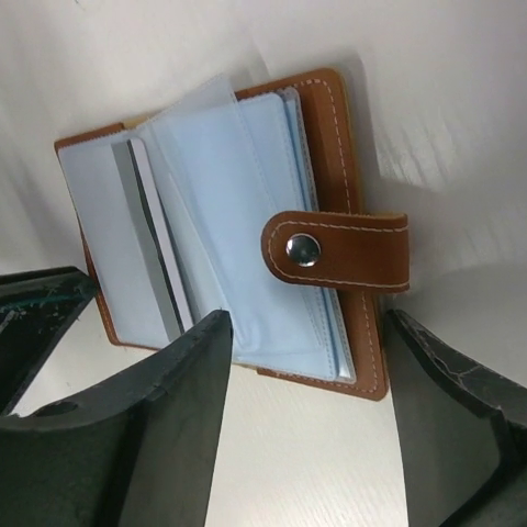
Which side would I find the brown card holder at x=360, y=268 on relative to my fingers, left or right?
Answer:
Right
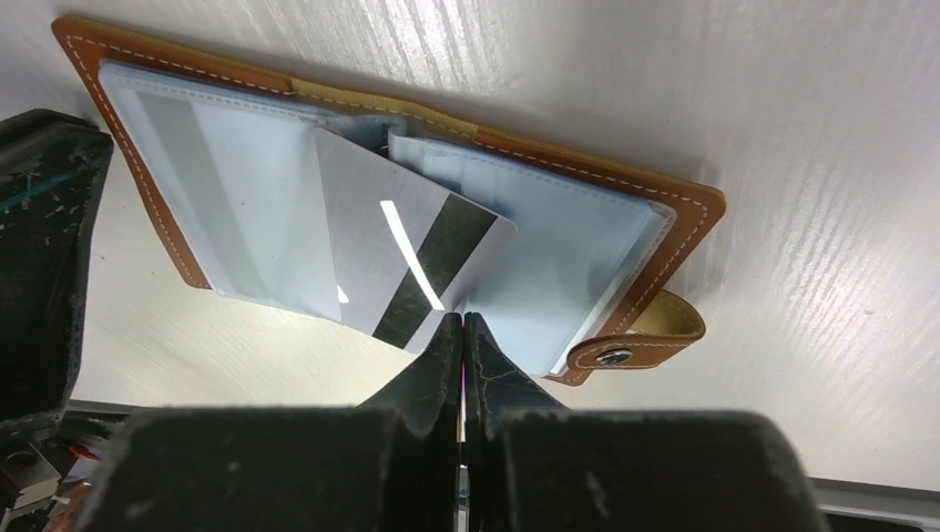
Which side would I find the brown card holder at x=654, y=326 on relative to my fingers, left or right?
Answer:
Right
